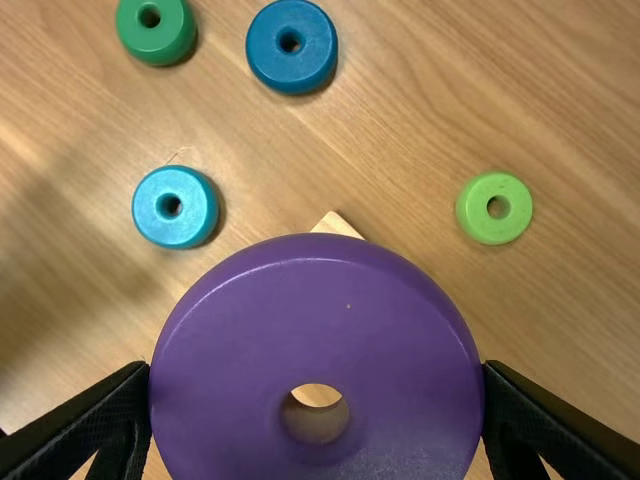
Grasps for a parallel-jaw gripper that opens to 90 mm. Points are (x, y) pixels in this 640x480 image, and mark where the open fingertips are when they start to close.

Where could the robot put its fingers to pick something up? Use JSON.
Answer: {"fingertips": [[171, 262], [189, 154]]}

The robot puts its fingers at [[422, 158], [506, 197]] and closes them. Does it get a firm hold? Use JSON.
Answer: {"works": false, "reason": "finger_hits_object"}

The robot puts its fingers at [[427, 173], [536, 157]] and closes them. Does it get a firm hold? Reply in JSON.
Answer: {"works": false, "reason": "slips"}

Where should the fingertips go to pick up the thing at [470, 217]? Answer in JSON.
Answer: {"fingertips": [[481, 160], [496, 257]]}

